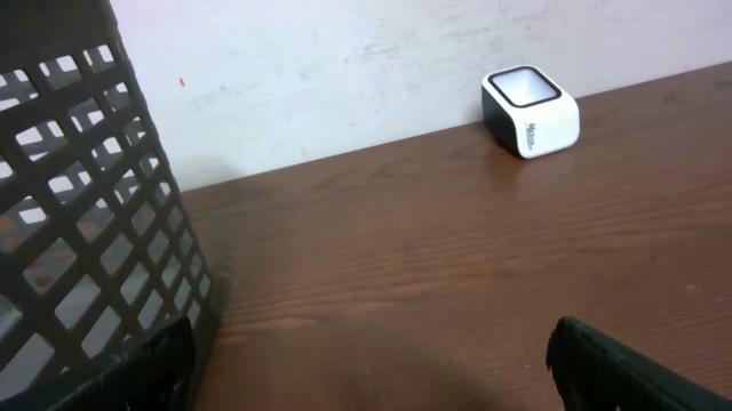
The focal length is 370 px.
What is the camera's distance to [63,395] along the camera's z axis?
0.060 metres

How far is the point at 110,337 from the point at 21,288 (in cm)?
5.6

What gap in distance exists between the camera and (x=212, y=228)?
487mm

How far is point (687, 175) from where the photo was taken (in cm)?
38.7

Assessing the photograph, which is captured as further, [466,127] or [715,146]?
[466,127]

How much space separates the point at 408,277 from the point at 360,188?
7.27 inches

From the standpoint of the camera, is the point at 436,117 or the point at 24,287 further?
the point at 436,117

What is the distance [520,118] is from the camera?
1.473 feet

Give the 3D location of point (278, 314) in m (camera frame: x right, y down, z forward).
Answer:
(-0.081, 0.098, 0.336)

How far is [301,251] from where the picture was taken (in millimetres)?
409

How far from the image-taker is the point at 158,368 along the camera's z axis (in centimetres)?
8.3

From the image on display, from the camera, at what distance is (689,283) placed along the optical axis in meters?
0.280

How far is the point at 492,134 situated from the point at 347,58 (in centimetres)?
23.7

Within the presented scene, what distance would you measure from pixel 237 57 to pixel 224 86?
4.6 centimetres

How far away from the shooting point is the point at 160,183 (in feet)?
0.872

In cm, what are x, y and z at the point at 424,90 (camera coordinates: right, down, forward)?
(8.8, -17.8, 57.3)

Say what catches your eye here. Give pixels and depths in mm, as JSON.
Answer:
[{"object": "scanner", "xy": [530, 112], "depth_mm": 451}]

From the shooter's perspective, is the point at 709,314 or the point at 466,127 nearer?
the point at 709,314
